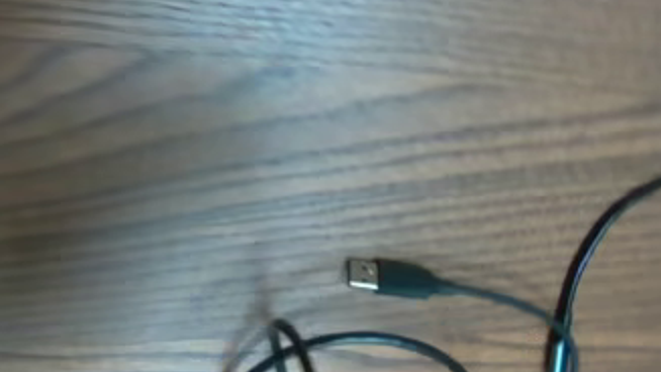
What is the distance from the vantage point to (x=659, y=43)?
30.5cm

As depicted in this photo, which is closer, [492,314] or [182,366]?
[182,366]

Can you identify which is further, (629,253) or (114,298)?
(629,253)

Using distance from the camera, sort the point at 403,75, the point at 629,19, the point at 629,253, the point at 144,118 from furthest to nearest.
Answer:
the point at 629,253 → the point at 629,19 → the point at 403,75 → the point at 144,118

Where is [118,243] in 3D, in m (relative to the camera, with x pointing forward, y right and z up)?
(0.260, -0.085, -0.023)

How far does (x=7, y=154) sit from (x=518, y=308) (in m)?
0.237

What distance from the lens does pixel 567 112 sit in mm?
301

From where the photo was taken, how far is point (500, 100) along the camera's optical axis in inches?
11.44

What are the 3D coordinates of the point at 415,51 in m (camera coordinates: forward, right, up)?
(0.275, 0.035, 0.054)

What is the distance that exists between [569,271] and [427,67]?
0.129 metres

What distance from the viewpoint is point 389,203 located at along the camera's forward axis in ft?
0.946

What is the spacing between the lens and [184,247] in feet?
0.880

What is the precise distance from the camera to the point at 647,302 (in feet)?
1.126

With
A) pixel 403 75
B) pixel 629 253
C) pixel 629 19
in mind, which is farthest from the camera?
pixel 629 253

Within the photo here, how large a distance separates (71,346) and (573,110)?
24.2cm

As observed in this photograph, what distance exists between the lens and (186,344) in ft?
0.915

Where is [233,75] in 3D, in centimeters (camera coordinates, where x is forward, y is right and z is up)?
(25.7, -3.7, 4.2)

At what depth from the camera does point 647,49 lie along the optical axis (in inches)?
11.99

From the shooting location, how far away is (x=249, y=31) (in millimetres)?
255

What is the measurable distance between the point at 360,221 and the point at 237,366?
3.35 inches

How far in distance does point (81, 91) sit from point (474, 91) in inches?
6.25

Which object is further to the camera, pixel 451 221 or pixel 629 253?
pixel 629 253

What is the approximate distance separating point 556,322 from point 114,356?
0.693 ft
